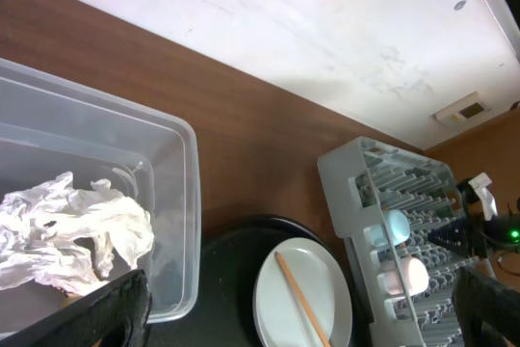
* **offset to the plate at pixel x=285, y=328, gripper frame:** 2.4 cm left / 30.0 cm down / 21.6 cm forward
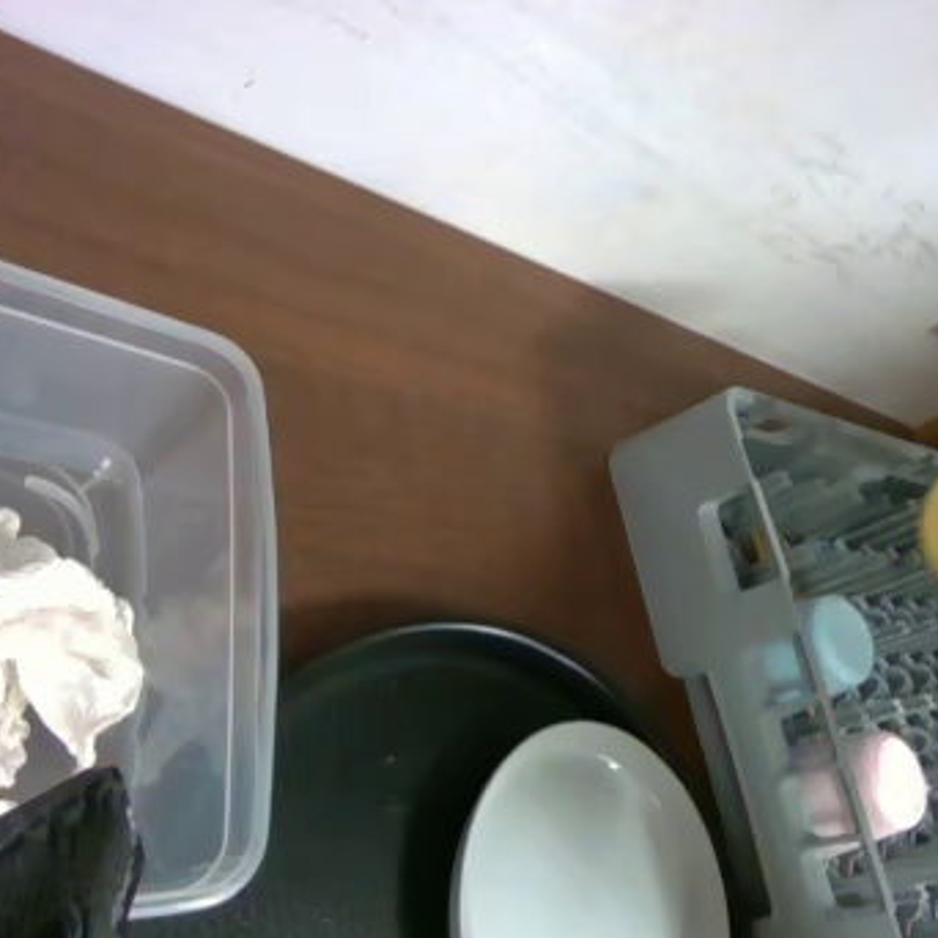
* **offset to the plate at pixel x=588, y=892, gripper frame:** 0.7 cm right / 31.4 cm down / 25.1 cm forward
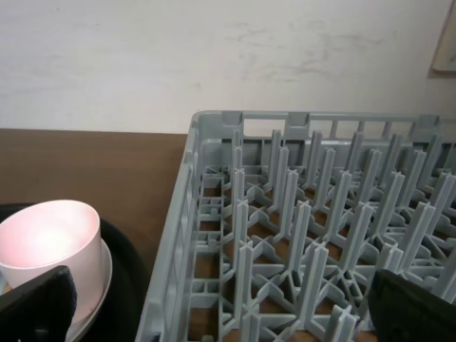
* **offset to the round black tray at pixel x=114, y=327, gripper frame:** 9.0 cm left / 15.7 cm down / 10.8 cm forward
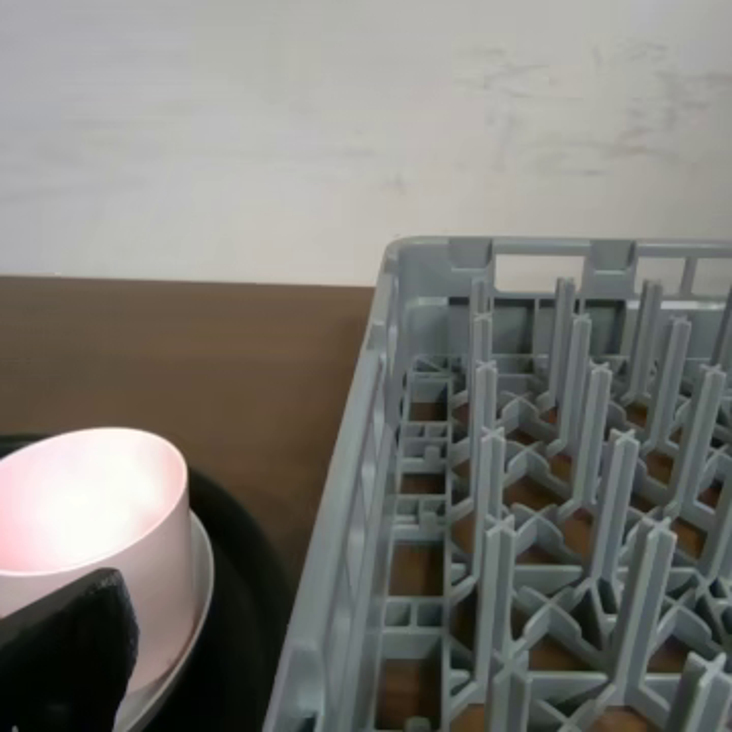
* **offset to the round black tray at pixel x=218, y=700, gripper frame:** 9.0 cm left / 15.7 cm down / 10.8 cm forward
